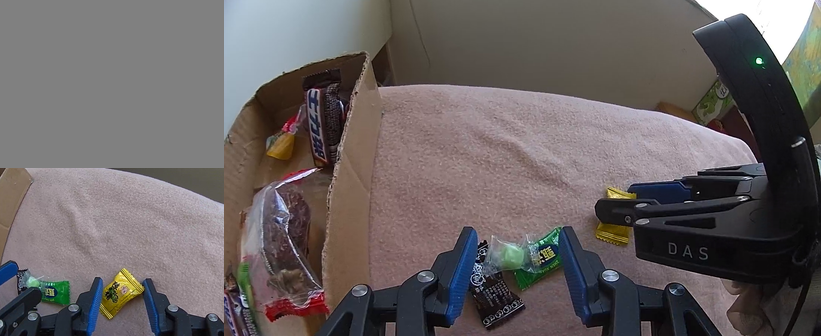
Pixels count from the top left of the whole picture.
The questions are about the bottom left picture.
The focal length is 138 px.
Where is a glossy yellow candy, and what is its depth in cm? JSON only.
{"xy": [120, 294], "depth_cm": 11.6}
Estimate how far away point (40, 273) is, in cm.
14.0
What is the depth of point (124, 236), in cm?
13.7
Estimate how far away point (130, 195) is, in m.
0.147
